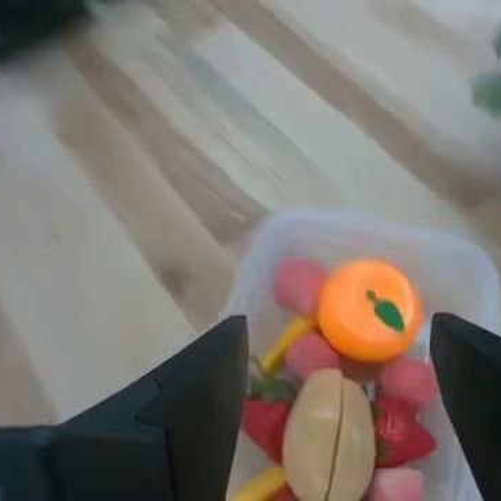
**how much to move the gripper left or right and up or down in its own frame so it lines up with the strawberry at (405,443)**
right by 3.8 cm and down by 9.7 cm

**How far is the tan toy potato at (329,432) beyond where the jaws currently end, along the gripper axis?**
5.2 cm

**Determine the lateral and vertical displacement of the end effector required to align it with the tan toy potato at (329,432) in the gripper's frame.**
right by 0.2 cm and down by 7.8 cm

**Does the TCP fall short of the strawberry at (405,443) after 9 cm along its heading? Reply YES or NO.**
NO

